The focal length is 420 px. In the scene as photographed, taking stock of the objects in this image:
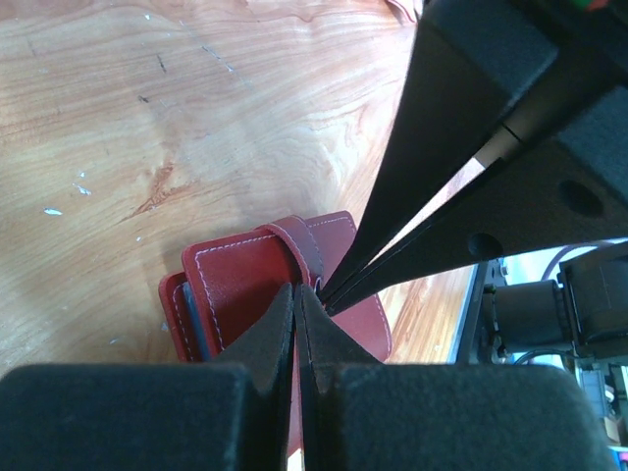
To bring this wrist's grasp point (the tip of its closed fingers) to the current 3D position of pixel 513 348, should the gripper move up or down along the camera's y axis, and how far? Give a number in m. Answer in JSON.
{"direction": "down", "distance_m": 0.080}

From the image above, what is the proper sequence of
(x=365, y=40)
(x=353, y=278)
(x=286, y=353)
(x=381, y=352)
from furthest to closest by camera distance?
1. (x=365, y=40)
2. (x=381, y=352)
3. (x=353, y=278)
4. (x=286, y=353)

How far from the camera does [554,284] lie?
0.372 m

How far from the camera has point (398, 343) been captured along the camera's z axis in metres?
0.254

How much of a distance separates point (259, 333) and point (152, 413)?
66mm

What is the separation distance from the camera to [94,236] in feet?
0.380

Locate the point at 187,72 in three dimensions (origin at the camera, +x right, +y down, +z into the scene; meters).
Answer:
(-0.048, -0.062, 0.159)

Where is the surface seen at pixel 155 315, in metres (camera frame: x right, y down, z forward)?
(-0.048, 0.024, 0.126)

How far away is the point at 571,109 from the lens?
2.80 inches

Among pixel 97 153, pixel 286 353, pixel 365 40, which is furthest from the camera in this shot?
pixel 365 40

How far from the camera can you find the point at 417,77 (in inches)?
3.21

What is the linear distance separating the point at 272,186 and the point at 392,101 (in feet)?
0.617

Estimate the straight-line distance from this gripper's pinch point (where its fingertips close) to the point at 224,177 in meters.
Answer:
0.053

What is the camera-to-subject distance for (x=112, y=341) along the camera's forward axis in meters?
0.113

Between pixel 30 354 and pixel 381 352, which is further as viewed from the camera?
pixel 381 352

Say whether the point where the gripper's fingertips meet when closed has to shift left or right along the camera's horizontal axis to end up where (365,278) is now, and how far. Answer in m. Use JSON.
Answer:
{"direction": "right", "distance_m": 0.022}

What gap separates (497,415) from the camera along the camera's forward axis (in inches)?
1.27

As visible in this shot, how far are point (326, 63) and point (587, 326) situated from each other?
27.7 centimetres

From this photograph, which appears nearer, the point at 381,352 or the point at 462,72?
the point at 462,72

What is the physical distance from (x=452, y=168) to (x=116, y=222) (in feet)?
0.306

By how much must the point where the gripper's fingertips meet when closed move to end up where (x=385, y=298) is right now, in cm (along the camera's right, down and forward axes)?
(4.7, 1.7, 10.3)

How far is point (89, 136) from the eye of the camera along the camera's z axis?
0.396ft

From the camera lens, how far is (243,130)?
17.9cm

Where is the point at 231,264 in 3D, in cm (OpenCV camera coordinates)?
(-2.6, 0.9, 13.4)

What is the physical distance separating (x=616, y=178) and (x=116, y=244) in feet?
0.385

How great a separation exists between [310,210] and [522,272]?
38.4cm
